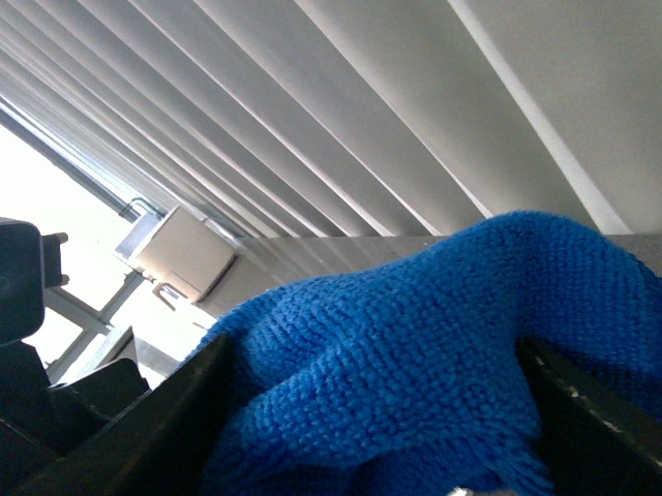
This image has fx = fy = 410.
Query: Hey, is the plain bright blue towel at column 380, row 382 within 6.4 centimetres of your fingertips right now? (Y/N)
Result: Y.
